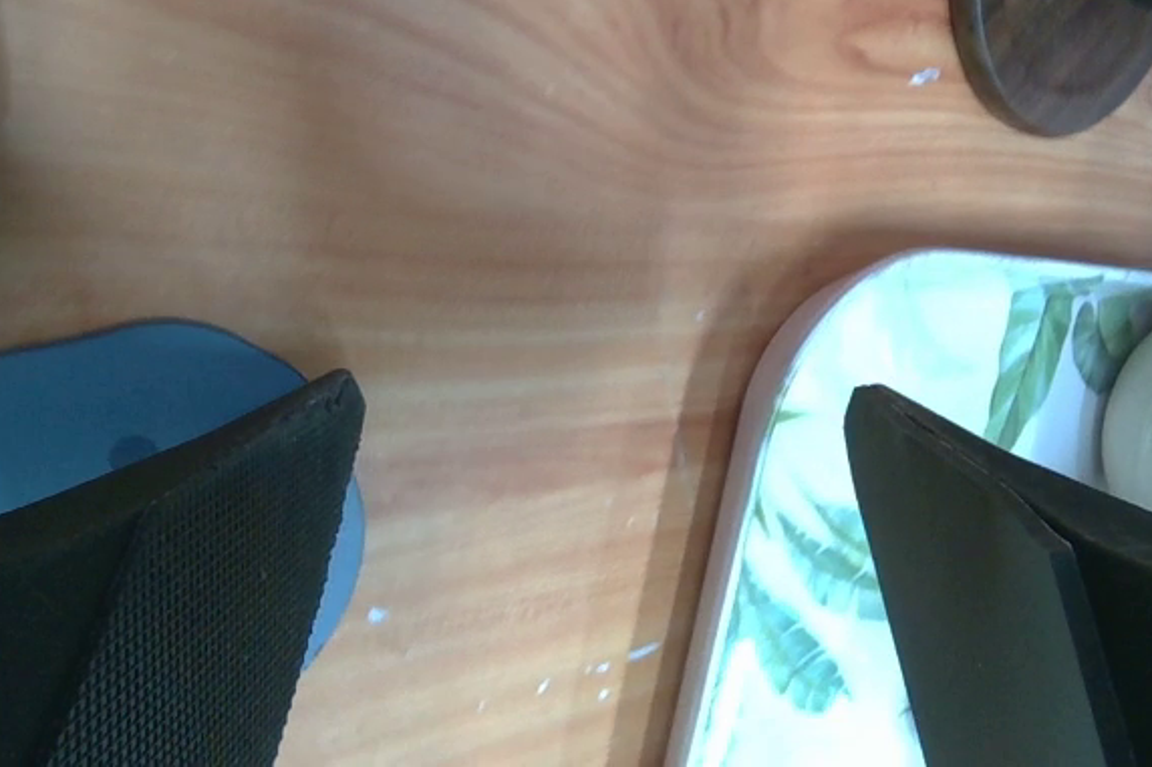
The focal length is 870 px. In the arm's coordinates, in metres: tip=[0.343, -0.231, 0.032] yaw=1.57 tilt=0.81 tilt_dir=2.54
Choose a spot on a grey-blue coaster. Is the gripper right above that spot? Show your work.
Grey-blue coaster: at (33, 427)
Spot straight below the gripper: (530, 361)
Error right in the picture ≈ -0.083 m
Error up in the picture ≈ 0.002 m
Picture right, in the arm's axes = (cos(yaw), sin(yaw)) = (cos(1.57), sin(1.57)) = (0.001, 1.000)
Picture up, in the arm's axes = (-sin(yaw), cos(yaw)) = (-1.000, 0.001)
Move = error right × picture right + error up × picture up = -0.083 × (0.001, 1.000) + 0.002 × (-1.000, 0.001) = (-0.002, -0.083) m
Goal = tip + move = (0.343, -0.231) + (-0.002, -0.083) = (0.341, -0.314) m
Length of the move = √((-0.002)² + (-0.083)²) = 0.083 m
Lined up (within 0.02 m)? 0.083 ≥ 0.02, so no
